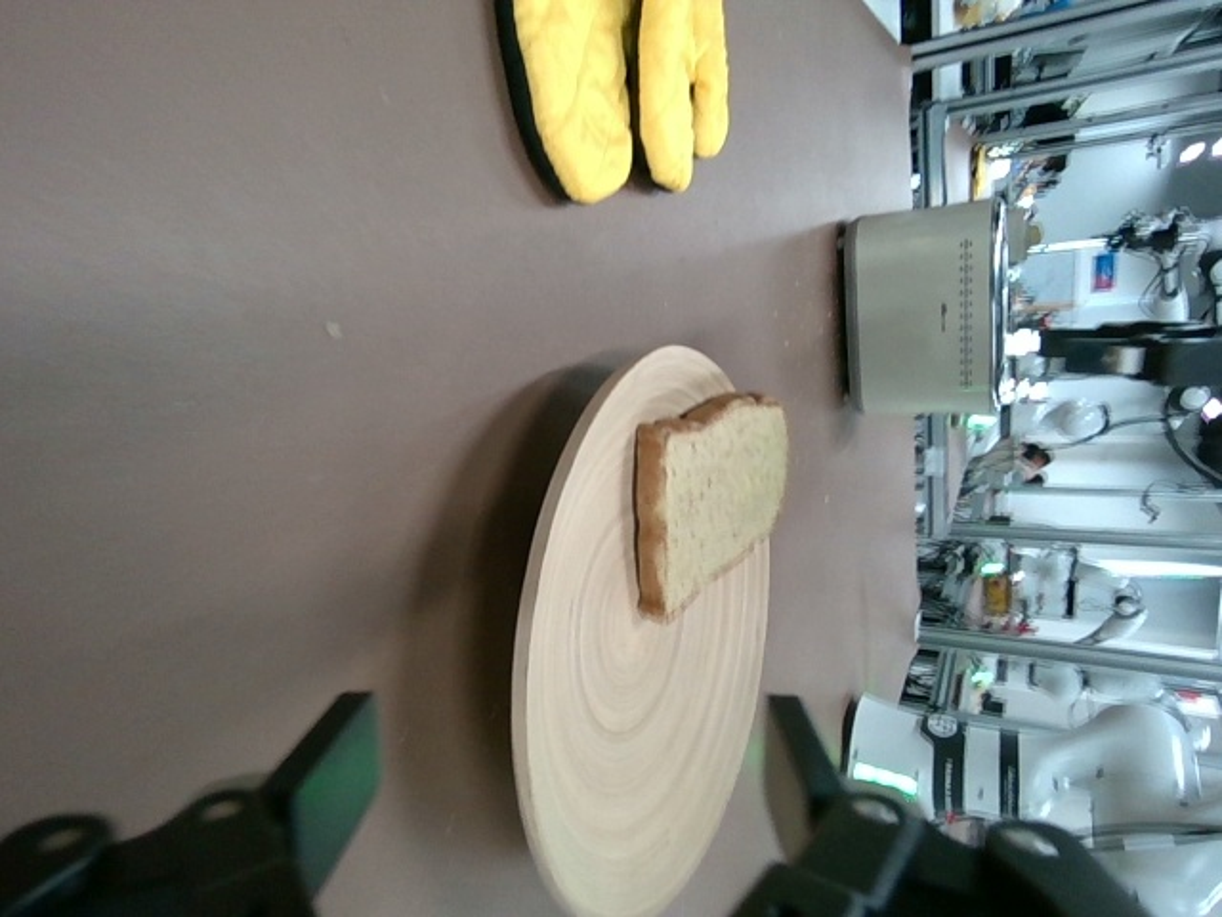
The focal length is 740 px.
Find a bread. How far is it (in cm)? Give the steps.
Pixel: (711, 463)
Opposite edges: (711, 400), (711, 581)
Size in pixels = 581 - 400 = 181 px
Real size ~ 11.1 cm
Distance = focal length * real size / size in pixels = 740 * 11.1 / 181 = 45.4 cm
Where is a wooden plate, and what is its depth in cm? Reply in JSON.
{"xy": [634, 707], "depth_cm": 41.7}
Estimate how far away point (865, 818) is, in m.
0.106
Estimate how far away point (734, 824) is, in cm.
61.9
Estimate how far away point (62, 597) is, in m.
0.183
